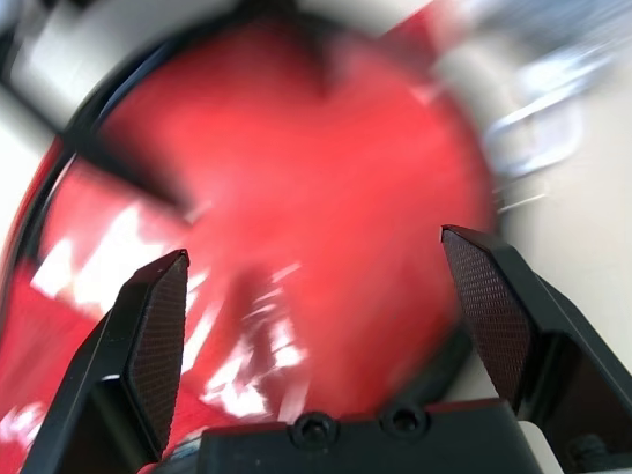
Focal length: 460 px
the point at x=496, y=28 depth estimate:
200 millimetres
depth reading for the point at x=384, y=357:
195 millimetres
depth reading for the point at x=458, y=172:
200 millimetres
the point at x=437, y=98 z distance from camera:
202 millimetres
